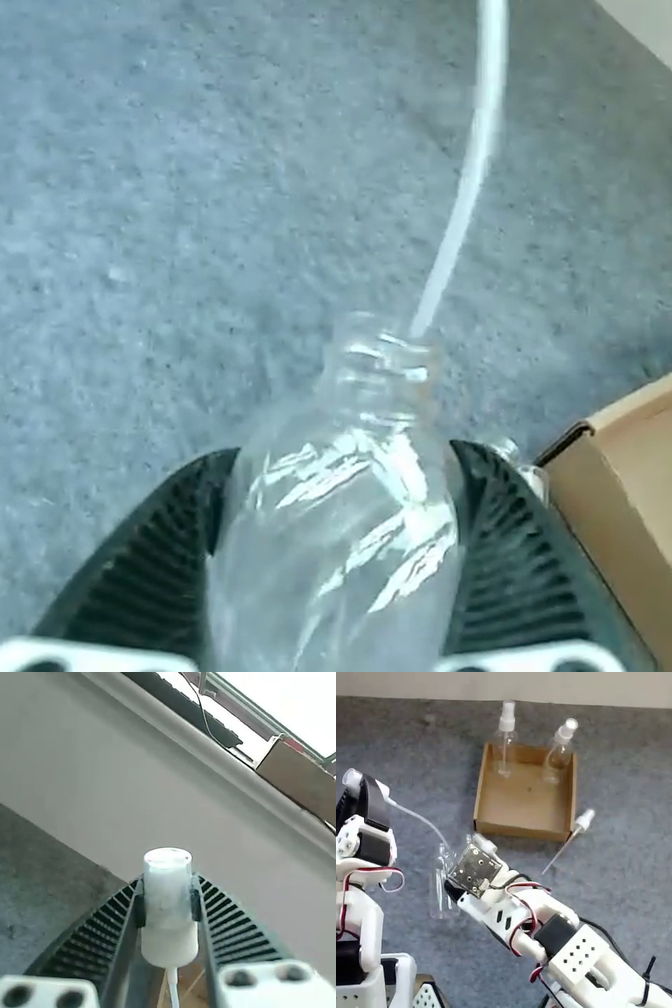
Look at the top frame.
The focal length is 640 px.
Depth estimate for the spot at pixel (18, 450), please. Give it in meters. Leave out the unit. 0.22
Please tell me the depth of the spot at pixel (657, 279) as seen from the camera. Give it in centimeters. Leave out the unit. 31
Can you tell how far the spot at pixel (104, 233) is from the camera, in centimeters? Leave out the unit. 27
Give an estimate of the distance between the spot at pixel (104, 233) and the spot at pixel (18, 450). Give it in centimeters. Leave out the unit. 10
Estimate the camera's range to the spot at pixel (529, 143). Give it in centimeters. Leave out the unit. 35
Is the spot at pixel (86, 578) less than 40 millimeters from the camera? No
